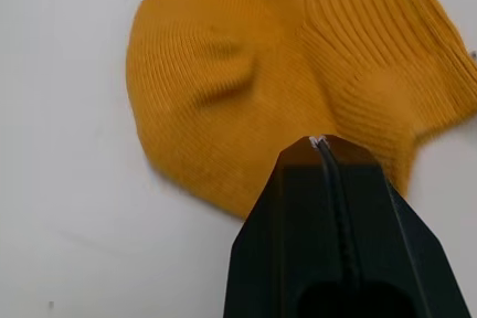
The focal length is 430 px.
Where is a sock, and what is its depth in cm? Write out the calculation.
Position in the image: (289, 23)
Endpoints: (133, 29), (454, 29)
Apparent size = 454 - 133 = 321 px
Physical size: about 8.4 cm
Depth = focal length * physical size / apparent size = 430 * 8.4 / 321 = 11.3 cm
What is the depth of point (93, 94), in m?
0.104
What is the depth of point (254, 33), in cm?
11.4
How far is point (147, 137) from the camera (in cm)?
9.1
